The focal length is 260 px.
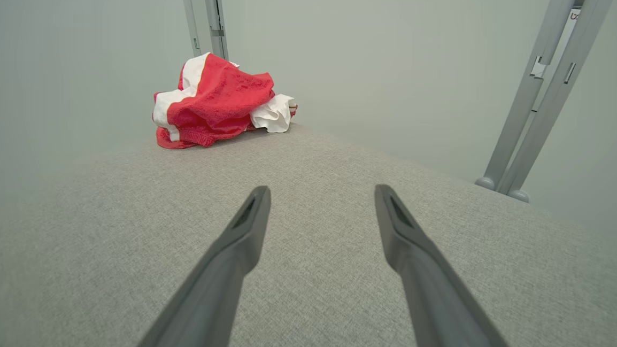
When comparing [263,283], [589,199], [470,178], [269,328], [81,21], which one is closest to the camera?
[269,328]

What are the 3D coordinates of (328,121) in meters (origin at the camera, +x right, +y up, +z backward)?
(0.066, 0.169, -0.848)

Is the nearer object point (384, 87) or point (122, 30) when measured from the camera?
point (384, 87)

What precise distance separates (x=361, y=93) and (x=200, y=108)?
1.577 ft

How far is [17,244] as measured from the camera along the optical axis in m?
0.255

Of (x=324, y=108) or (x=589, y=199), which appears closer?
(x=589, y=199)

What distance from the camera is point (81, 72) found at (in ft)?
2.503

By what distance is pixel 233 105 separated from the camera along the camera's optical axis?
0.406 meters

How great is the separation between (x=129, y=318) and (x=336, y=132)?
28.87 inches

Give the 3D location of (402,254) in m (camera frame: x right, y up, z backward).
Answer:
(0.029, -0.025, -0.080)

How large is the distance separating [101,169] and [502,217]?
0.511 m

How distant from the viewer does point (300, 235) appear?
0.245 metres

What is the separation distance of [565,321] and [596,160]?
458mm

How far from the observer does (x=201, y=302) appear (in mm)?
62

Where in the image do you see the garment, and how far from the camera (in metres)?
[213, 103], 0.394 metres

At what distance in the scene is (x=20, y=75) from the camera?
2.198 ft

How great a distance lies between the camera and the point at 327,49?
2.451 feet

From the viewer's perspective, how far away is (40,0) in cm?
64.5
